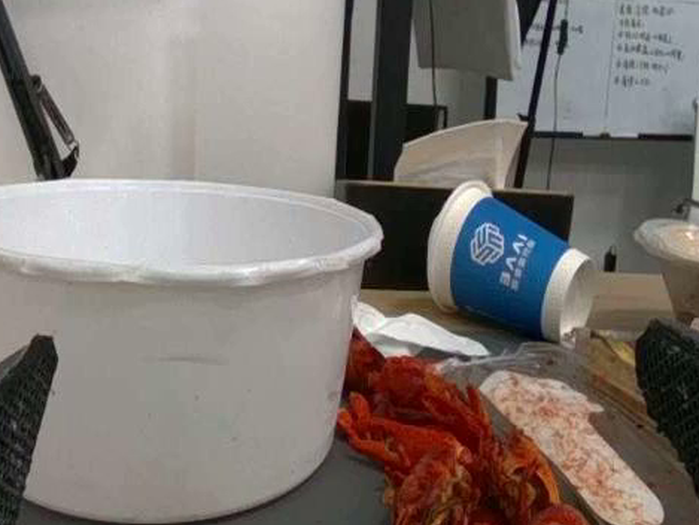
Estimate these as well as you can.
From the viewpoint of this shot, is the spot at pixel (81, 111) under 16 inches away?
A. Yes B. No
B.
From the viewpoint of this shot, is the spot at pixel (409, 276) under 70 inches away?
A. No B. Yes
B.
From the viewpoint of this shot, is the spot at pixel (447, 91) under 50 inches away?
A. No B. Yes
A.
From the viewpoint of this shot, is the spot at pixel (8, 254) under 20 inches away?
A. No B. Yes
B.
From the viewpoint of this shot, is the spot at pixel (468, 199) under 60 inches away?
A. No B. Yes
B.
From the viewpoint of this shot, is the spot at pixel (151, 188) under 10 inches away?
A. No B. Yes
A.
What is the distance between the camera and the spot at pixel (105, 134)?
A. 56 inches B. 31 inches
B.
